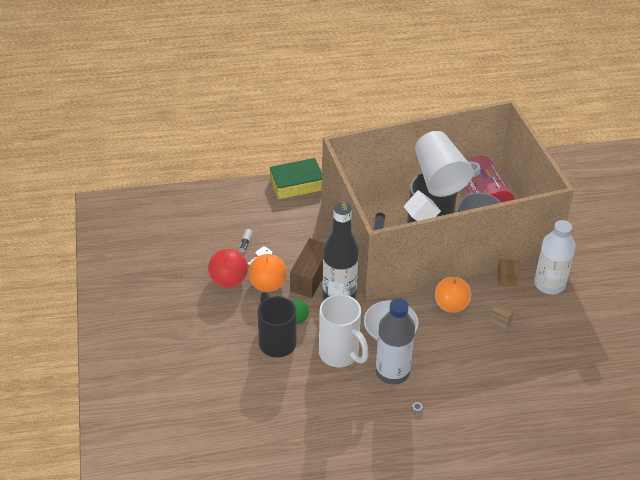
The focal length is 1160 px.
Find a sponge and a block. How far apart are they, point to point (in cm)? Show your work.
Sponge: pixel (296, 178), depth ≈ 223.9 cm
Block: pixel (421, 207), depth ≈ 204.0 cm
Difference in the image plane ≈ 23.2 cm
Depth difference = 223.9 − 204.0 = 19.9 cm
Total distance = √(difference in the image plane² + depth difference²) = √(23.2² + 19.9²) = 30.6 cm
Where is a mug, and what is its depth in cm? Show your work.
Position in the image: (276, 325)
Opposite edges: (277, 296), (277, 357)
Apparent size = 357 − 296 = 61 px
Actual size ≈ 10.4 cm
Depth = focal length × actual size / apparent size = 1160 × 10.4 / 61 = 197.8 cm
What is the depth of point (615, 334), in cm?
202.6
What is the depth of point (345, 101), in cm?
346.9
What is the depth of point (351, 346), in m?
1.94
